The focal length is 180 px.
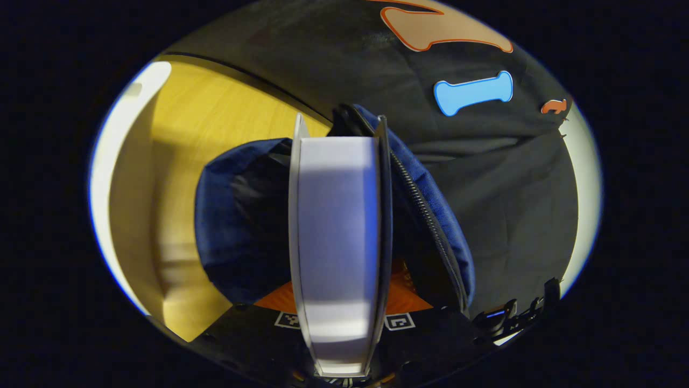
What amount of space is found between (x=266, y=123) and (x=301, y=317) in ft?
1.214

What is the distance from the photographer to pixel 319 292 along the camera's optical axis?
6.7 centimetres

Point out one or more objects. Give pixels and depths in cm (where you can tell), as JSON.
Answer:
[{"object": "thick book", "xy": [336, 232], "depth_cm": 7.0}, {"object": "open blue schoolbag", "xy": [237, 226]}, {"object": "wooden table", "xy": [215, 115], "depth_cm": 20.4}]

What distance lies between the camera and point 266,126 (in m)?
0.302

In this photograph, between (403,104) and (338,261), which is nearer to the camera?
(338,261)

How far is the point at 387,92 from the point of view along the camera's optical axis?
333mm

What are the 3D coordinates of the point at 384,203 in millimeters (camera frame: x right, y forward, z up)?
(16, 70, -3)

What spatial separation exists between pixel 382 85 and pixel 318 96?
0.161m

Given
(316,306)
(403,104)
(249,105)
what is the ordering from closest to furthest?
(316,306), (249,105), (403,104)

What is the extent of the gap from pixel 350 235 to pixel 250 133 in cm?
31.2

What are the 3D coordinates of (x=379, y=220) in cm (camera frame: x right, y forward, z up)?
(1.5, 7.2, -1.1)

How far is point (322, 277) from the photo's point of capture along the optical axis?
0.068m

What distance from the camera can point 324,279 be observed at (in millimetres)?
68

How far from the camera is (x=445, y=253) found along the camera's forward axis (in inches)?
2.83

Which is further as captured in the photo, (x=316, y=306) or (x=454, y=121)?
(x=454, y=121)

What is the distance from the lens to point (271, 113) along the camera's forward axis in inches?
12.39

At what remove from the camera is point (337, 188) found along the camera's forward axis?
0.072m

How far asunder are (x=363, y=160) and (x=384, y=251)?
0.148 ft
